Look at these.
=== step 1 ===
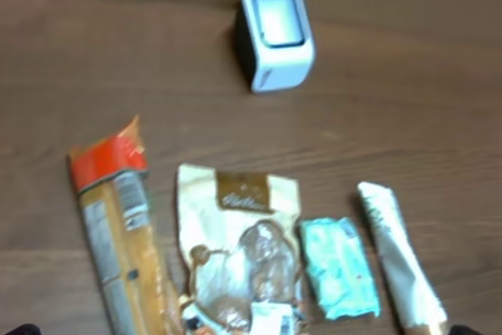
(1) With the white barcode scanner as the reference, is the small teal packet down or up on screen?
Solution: Down
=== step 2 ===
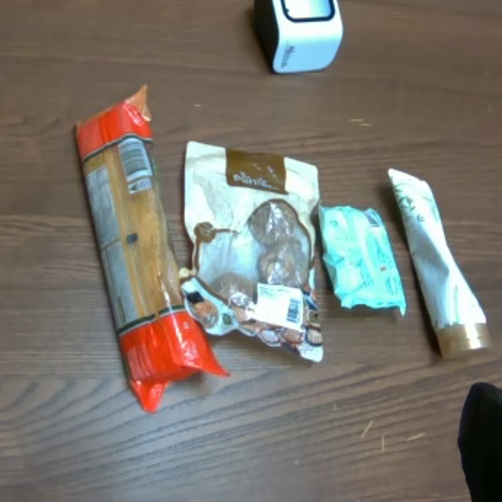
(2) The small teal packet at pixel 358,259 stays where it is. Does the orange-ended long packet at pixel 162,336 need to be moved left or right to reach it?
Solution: Right
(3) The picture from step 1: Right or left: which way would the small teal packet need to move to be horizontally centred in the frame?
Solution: Left
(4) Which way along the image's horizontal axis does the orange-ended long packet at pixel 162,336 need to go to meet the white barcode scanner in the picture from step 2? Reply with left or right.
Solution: Right
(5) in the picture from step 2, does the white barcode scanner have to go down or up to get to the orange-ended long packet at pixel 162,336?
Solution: Down
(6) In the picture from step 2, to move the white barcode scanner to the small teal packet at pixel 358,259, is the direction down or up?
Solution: Down
